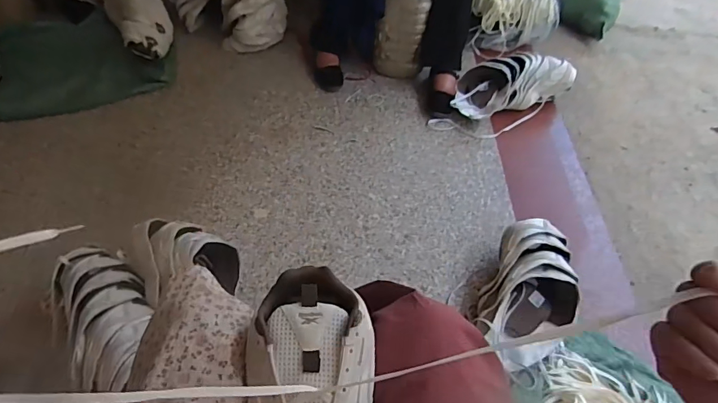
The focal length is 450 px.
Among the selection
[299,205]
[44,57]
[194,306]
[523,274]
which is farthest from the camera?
[44,57]

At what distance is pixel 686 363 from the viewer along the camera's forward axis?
1.020 feet

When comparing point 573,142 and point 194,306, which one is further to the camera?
point 573,142

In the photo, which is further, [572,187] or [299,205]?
[572,187]

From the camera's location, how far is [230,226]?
1.077 m

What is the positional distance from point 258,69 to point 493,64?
783 millimetres

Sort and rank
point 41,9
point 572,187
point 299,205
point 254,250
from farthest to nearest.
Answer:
point 41,9 > point 572,187 > point 299,205 > point 254,250

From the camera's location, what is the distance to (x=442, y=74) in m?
1.447

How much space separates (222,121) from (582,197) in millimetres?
1066

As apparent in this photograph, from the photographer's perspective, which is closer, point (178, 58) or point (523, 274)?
point (523, 274)

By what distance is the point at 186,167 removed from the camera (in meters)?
1.209

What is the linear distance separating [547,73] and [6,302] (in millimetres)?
1548

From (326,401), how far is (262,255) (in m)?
0.666

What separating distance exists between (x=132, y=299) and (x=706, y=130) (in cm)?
187.6

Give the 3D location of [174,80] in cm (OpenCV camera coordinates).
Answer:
(-62.2, -40.7, 149.8)

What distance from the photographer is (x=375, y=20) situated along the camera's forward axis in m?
1.422

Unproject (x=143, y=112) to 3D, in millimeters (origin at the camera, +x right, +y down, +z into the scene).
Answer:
(-661, -275, 1356)

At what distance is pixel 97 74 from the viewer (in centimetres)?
144.6

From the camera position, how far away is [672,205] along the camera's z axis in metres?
1.280

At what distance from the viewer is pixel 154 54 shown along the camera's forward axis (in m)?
1.505

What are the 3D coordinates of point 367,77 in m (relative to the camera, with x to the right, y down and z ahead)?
(0.026, -0.420, 1.535)

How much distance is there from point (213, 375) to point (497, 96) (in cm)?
123.1

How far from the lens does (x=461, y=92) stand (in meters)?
1.452
